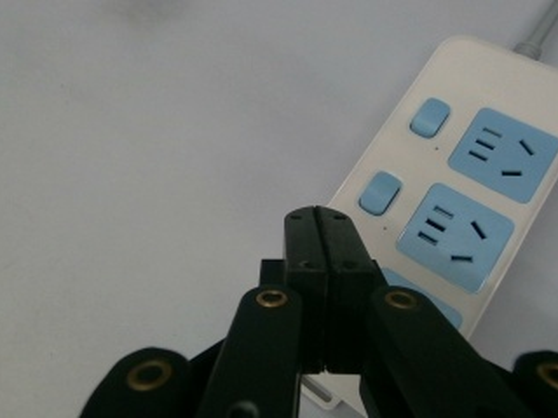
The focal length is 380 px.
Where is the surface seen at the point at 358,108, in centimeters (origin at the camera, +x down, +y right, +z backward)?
(-5.3, 4.2, -20.0)

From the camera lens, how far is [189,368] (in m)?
0.058

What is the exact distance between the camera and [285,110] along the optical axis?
206 mm

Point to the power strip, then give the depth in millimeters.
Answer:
(471, 190), 149 millimeters

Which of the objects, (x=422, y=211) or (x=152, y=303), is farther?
(x=152, y=303)

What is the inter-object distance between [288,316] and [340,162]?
0.446 feet

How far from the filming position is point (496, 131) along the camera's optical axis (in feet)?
0.511

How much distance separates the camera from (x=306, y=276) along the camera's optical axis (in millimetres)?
76

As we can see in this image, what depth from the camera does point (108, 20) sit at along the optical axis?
9.81 inches

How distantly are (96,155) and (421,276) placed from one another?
0.182 meters

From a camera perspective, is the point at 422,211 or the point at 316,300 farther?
the point at 422,211

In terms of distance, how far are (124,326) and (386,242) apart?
0.127 m

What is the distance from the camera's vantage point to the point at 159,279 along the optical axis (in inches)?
7.27

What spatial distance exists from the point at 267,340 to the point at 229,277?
4.79 inches

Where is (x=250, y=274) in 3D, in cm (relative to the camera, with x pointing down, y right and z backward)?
(3.1, -1.4, -17.8)

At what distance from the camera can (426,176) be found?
154 mm

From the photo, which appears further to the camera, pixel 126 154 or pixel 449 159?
pixel 126 154

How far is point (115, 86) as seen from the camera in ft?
0.752
